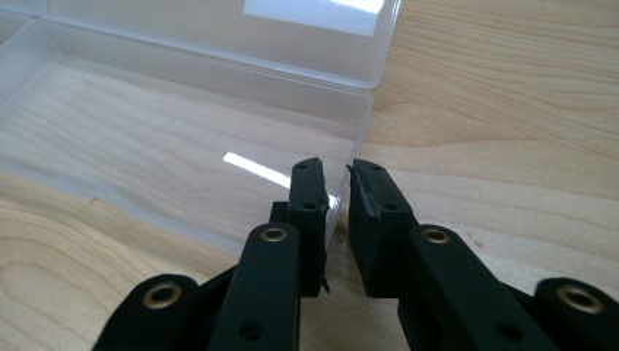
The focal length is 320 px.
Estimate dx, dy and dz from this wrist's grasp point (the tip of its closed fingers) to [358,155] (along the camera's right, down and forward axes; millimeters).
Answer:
(10, -14, 8)

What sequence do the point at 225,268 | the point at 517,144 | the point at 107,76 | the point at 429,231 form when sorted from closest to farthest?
the point at 429,231
the point at 225,268
the point at 517,144
the point at 107,76

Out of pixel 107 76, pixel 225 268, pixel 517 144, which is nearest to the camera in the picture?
pixel 225 268

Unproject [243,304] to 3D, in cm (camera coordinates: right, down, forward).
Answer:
(-1.1, 2.1, 5.2)

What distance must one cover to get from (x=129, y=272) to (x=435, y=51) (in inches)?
6.51

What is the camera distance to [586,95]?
0.14 meters

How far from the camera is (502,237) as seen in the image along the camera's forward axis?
111 mm

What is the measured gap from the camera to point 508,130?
0.435 feet

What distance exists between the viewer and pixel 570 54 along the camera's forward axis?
6.00 inches

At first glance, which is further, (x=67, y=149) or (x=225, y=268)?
(x=67, y=149)

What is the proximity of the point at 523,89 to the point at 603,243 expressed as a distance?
71 millimetres

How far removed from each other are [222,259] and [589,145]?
0.493 ft

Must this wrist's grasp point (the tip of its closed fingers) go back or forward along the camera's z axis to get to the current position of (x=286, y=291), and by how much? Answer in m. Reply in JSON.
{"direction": "back", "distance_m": 0.058}

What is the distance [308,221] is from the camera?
7.5 cm

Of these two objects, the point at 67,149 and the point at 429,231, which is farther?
the point at 67,149

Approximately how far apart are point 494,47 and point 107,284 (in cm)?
19.7

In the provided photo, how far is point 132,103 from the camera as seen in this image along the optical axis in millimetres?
150

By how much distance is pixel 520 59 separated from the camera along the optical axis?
15.2 cm

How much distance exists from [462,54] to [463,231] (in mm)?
92

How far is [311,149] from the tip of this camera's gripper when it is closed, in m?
0.02

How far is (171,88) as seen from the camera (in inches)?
5.93

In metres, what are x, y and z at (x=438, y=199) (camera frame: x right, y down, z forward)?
(0.049, 0.009, 0.119)

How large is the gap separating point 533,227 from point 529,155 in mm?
31

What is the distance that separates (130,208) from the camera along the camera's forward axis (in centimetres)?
12.3

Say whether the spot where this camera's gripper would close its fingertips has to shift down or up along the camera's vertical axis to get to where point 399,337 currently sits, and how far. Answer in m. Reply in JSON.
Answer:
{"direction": "down", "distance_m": 0.043}

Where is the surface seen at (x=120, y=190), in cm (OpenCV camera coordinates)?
(-7.6, 0.6, 12.7)

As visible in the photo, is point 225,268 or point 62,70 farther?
point 62,70
